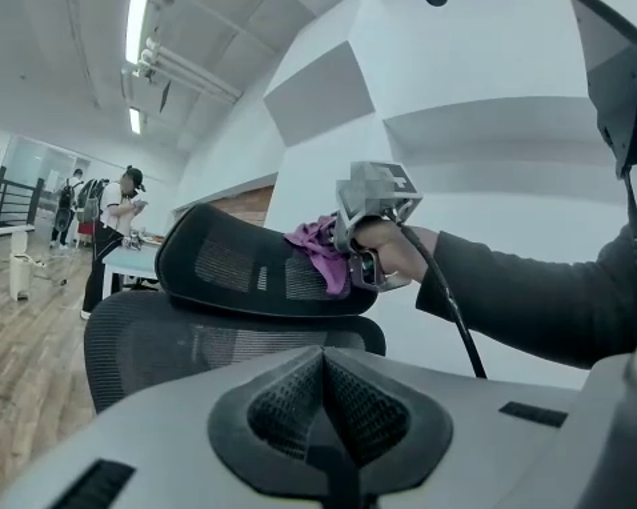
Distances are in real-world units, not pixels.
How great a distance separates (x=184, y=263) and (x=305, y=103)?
24.27 inches

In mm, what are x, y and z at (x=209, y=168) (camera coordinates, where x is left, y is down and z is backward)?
(1198, -940, -1935)

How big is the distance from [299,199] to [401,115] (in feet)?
1.263

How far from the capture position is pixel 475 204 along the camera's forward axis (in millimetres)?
423

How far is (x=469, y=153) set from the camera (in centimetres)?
43.7

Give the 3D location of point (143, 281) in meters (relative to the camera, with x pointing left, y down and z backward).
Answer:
(2.399, 0.392, -2.222)

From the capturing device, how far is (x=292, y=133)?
0.683m

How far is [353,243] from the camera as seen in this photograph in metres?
0.273

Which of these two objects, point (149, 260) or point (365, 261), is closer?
point (365, 261)

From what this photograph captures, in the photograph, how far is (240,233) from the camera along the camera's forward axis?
0.311 metres

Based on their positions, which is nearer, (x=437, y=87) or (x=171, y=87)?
(x=437, y=87)

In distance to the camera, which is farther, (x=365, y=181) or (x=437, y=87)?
(x=437, y=87)

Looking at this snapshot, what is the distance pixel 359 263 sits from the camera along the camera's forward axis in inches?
10.79

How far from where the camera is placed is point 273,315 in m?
0.319

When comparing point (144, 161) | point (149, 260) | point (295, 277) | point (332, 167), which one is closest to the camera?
point (295, 277)

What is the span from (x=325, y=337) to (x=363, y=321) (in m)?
0.099

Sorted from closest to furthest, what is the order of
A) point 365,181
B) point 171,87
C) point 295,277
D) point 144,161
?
point 365,181 < point 295,277 < point 171,87 < point 144,161

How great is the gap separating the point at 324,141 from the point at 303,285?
48.0 cm

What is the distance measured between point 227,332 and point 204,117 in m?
3.928

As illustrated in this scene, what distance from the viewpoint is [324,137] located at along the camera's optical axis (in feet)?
1.940

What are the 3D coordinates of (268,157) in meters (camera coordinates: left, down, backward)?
(0.268, -0.516, -0.984)

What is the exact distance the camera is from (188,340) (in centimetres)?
25.4

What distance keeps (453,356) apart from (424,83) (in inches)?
27.74
